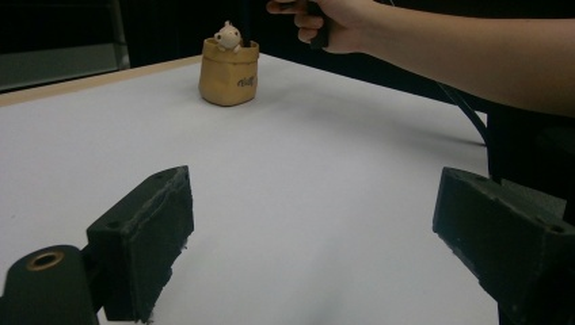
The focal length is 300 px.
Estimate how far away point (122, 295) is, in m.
0.07
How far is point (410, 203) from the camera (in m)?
0.28
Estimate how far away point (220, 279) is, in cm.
18.8
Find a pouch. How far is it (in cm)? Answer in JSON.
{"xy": [229, 72], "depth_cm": 38.4}
